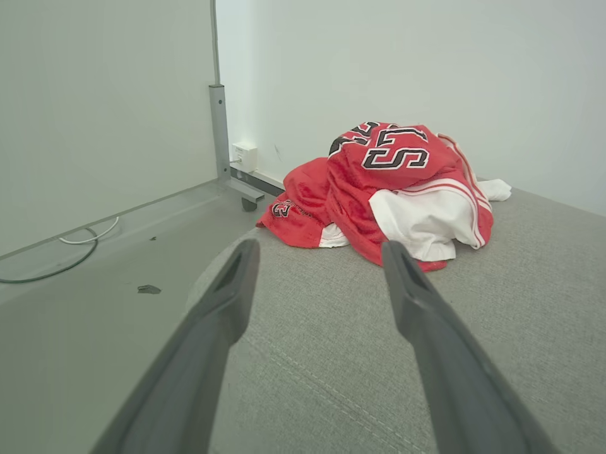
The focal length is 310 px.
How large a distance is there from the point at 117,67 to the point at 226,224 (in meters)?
0.51

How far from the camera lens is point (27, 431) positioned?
18.26 inches

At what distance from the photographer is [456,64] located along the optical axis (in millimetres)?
627

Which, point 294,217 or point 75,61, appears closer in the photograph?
point 294,217

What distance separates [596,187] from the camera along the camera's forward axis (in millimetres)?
564

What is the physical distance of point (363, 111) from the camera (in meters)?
0.79

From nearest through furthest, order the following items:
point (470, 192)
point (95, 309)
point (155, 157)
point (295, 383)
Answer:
point (295, 383), point (470, 192), point (95, 309), point (155, 157)

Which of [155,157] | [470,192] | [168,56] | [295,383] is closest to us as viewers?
[295,383]

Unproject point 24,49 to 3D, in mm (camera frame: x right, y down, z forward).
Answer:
(-538, -343, 569)

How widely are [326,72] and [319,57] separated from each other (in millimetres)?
44

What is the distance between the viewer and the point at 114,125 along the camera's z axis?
0.75 metres

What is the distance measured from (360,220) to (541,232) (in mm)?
220

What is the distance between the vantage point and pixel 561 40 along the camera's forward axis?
20.18 inches

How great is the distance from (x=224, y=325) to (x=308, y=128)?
0.90 m

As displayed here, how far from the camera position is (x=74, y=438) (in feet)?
1.48

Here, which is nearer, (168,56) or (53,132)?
(53,132)

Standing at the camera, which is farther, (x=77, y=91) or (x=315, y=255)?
(x=77, y=91)

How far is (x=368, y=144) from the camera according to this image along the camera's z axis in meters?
0.34

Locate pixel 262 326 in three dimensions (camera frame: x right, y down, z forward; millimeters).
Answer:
(-35, 87, 275)

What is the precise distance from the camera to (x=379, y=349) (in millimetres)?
245

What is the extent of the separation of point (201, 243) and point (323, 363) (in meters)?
0.75

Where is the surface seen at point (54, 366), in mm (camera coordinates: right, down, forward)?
(-454, 255, 565)

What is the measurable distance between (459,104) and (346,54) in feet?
0.99
